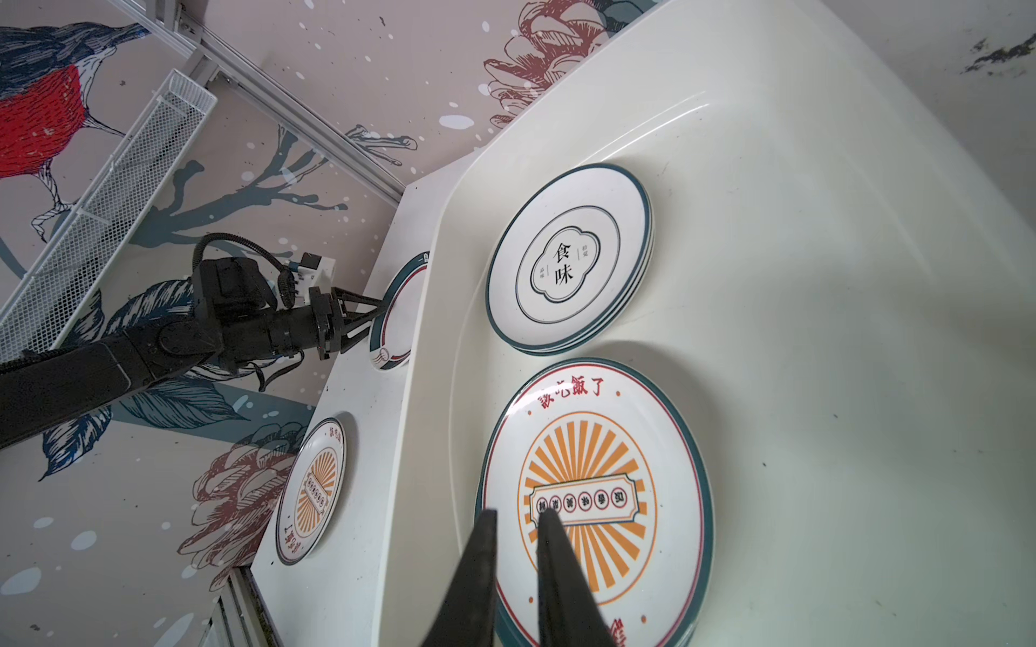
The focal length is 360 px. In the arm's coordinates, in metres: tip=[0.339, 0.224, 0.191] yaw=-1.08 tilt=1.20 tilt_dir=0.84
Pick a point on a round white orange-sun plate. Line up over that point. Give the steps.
Round white orange-sun plate: at (591, 450)
Where the gripper would land: (696, 553)
Error right in the image ≈ -0.058 m
Error up in the image ≈ 0.062 m
Image right, in the arm's axes = (cos(yaw), sin(yaw)) = (cos(-1.08), sin(-1.08)) = (0.471, -0.882)
Image up, in the arm's axes = (-sin(yaw), cos(yaw)) = (0.882, 0.471)
Move = error right · image right + error up · image up = -0.058 · (0.471, -0.882) + 0.062 · (0.882, 0.471) = (0.027, 0.080) m
New position = tip + move = (0.339, 0.224) + (0.027, 0.080) = (0.366, 0.304) m
Length of the move = √(0.027² + 0.080²) = 0.084 m
Lined up before the move (within 0.02 m)? 0.084 ≥ 0.02, so no
